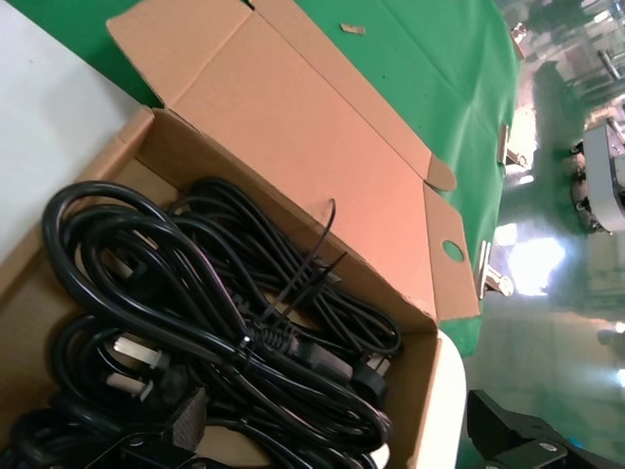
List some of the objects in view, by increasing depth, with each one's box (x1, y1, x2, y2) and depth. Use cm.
1. open cardboard box: [0, 0, 479, 467], 25.6 cm
2. cardboard scrap: [340, 23, 366, 35], 39.6 cm
3. metal clamp: [475, 240, 514, 300], 46.4 cm
4. green cloth: [10, 0, 520, 356], 50.6 cm
5. metal clamp: [496, 124, 528, 168], 55.3 cm
6. metal clamp: [510, 22, 527, 61], 68.1 cm
7. white wheeled machine: [571, 122, 625, 233], 268.2 cm

